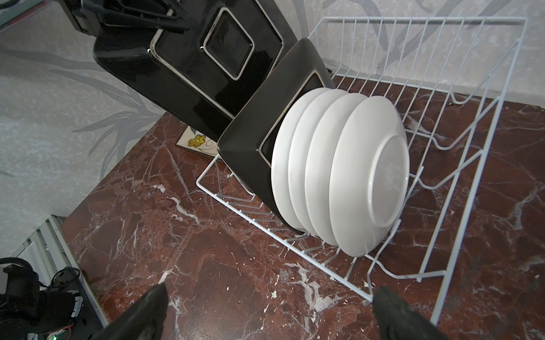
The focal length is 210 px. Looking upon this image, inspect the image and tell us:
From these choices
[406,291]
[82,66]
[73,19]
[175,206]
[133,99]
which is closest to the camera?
[73,19]

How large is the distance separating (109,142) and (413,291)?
2.716 feet

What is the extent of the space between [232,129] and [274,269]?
0.778 ft

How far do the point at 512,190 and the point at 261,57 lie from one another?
1.370 ft

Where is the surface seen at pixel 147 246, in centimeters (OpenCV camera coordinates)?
(-27.1, 15.7, 44.1)

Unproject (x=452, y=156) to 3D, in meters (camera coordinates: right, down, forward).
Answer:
(0.312, -0.021, 0.369)

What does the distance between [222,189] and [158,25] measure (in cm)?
31.1

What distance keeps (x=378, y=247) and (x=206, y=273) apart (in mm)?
301

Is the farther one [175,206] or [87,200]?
[87,200]

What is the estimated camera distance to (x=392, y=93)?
470 mm

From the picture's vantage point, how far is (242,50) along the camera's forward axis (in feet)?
0.93

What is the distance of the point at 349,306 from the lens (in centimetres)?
29.8

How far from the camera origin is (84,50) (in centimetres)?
53.6

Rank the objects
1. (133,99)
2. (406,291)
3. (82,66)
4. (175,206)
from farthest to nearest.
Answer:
(133,99), (82,66), (175,206), (406,291)

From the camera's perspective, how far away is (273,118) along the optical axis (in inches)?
9.96

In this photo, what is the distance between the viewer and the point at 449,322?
265mm

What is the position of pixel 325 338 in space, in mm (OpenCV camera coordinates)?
(74, 221, 287)

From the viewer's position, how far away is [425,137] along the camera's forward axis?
1.301 ft

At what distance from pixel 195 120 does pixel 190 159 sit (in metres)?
0.30

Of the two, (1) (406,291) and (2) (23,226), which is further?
(2) (23,226)

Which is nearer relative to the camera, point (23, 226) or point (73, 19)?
point (73, 19)

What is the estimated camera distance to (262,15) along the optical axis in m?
0.30

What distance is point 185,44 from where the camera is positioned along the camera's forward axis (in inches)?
9.19
